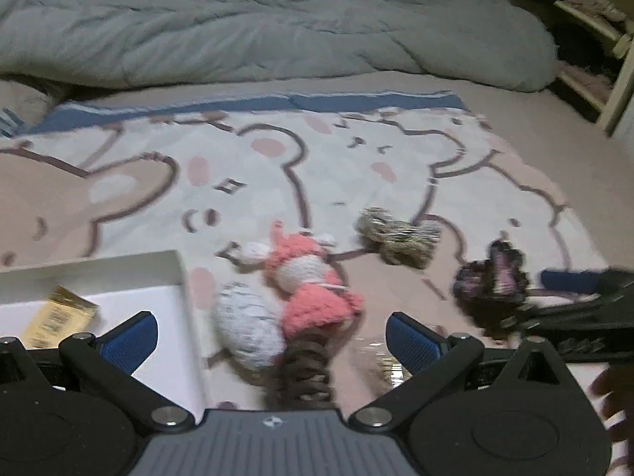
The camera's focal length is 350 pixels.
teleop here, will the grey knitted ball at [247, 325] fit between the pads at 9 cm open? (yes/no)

Yes

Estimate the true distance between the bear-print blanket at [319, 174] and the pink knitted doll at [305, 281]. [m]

About 0.192 m

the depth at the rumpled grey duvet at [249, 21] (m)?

About 0.638 m

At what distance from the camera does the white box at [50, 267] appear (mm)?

About 273 mm

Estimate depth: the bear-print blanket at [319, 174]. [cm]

About 45.1 cm

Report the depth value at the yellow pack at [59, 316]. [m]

About 0.260 m

